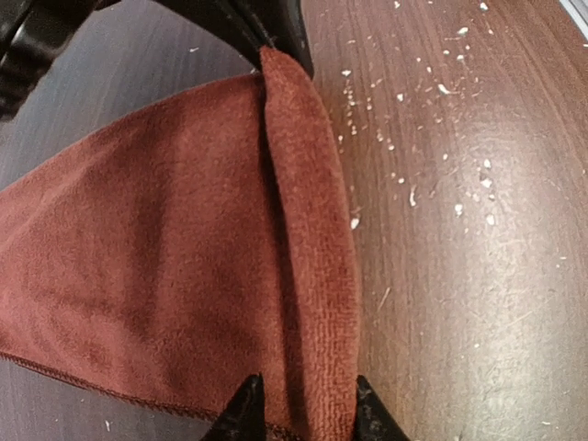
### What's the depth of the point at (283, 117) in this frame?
10.4 centimeters

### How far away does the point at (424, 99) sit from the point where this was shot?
12.1 centimeters

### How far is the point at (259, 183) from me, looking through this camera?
12.5 centimeters

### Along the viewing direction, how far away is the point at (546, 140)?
10.3 centimeters

